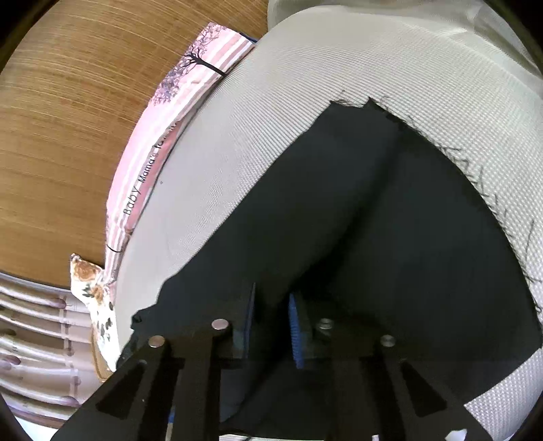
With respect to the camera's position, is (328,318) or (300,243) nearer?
(328,318)

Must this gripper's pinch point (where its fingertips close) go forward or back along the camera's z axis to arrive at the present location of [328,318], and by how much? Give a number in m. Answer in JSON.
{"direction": "back", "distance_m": 0.048}

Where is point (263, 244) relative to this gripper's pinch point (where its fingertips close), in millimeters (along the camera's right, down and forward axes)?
(-5, -26, 18)

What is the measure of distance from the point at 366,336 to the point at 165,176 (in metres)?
0.442

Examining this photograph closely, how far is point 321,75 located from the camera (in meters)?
0.156

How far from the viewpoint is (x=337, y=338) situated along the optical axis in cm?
6.8

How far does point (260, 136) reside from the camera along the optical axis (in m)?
0.196

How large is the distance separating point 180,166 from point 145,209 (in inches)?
7.99

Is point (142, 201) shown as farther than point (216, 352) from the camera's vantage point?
Yes

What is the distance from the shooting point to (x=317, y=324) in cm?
7.8

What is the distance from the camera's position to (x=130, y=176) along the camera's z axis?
387mm

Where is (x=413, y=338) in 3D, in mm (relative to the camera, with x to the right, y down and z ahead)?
(74, 56, 77)

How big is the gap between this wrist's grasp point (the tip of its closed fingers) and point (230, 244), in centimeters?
5.8

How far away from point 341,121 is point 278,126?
0.236ft

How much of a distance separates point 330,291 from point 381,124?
10.9 cm

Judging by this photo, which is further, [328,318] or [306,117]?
[306,117]

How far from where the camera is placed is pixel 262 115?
0.667ft

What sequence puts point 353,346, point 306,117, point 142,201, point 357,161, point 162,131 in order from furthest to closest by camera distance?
1. point 142,201
2. point 162,131
3. point 306,117
4. point 357,161
5. point 353,346

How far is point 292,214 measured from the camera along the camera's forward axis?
13.6 cm

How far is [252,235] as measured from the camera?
15.6 cm

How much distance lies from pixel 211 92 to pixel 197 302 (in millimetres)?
367

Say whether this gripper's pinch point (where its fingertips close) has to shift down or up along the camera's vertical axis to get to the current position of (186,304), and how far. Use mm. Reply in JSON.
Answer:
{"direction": "down", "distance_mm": 41}

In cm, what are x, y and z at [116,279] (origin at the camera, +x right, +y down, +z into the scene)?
(-61.7, 19.7, 65.4)

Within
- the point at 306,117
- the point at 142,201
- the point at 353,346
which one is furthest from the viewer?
the point at 142,201

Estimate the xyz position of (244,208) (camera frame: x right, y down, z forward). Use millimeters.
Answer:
(-21, -17, 169)

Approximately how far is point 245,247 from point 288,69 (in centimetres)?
21.3

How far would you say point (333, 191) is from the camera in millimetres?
120
